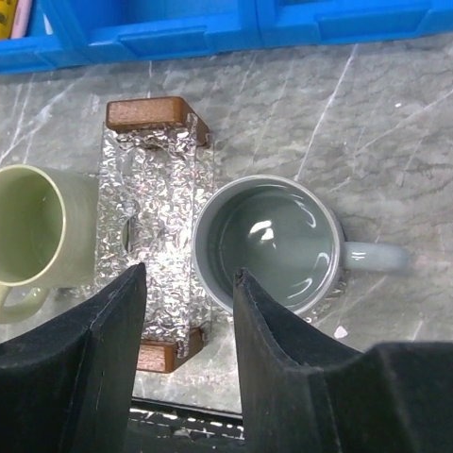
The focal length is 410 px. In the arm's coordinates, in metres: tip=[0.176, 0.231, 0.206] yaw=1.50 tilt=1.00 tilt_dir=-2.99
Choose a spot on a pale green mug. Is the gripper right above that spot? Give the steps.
Pale green mug: pixel (29, 222)
Going straight down, the gripper lands at: (274, 268)
Error right in the image ~ -0.212 m
Error up in the image ~ 0.040 m
Image right, in the arm's axes = (cos(yaw), sin(yaw)) = (cos(1.50), sin(1.50)) = (0.071, 0.997)
Image up, in the arm's axes = (-sin(yaw), cos(yaw)) = (-0.997, 0.071)
Move = error right * image right + error up * image up = -0.212 * (0.071, 0.997) + 0.040 * (-0.997, 0.071) = (-0.055, -0.209) m
Goal = tip + move = (0.176, 0.231) + (-0.055, -0.209) = (0.121, 0.022) m
Distance to move = sqrt((-0.055)**2 + (-0.209)**2) = 0.216 m
Lined up (within 0.02 m)? 0.216 >= 0.02, so no
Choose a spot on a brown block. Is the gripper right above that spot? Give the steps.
Brown block: pixel (158, 112)
Going straight down, the gripper lands at: (274, 268)
Error right in the image ~ -0.067 m
Error up in the image ~ 0.110 m
Image right, in the arm's axes = (cos(yaw), sin(yaw)) = (cos(1.50), sin(1.50)) = (0.071, 0.997)
Image up, in the arm's axes = (-sin(yaw), cos(yaw)) = (-0.997, 0.071)
Move = error right * image right + error up * image up = -0.067 * (0.071, 0.997) + 0.110 * (-0.997, 0.071) = (-0.114, -0.059) m
Goal = tip + move = (0.176, 0.231) + (-0.114, -0.059) = (0.062, 0.172) m
Distance to move = sqrt((-0.114)**2 + (-0.059)**2) = 0.128 m
Lined up (within 0.02 m)? 0.128 >= 0.02, so no
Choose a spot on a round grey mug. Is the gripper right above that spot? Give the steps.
Round grey mug: pixel (269, 231)
Going straight down, the gripper lands at: (274, 268)
Error right in the image ~ -0.004 m
Error up in the image ~ 0.030 m
Image right, in the arm's axes = (cos(yaw), sin(yaw)) = (cos(1.50), sin(1.50)) = (0.071, 0.997)
Image up, in the arm's axes = (-sin(yaw), cos(yaw)) = (-0.997, 0.071)
Move = error right * image right + error up * image up = -0.004 * (0.071, 0.997) + 0.030 * (-0.997, 0.071) = (-0.030, -0.002) m
Goal = tip + move = (0.176, 0.231) + (-0.030, -0.002) = (0.146, 0.229) m
Distance to move = sqrt((-0.030)**2 + (-0.002)**2) = 0.030 m
Lined up (within 0.02 m)? 0.030 >= 0.02, so no
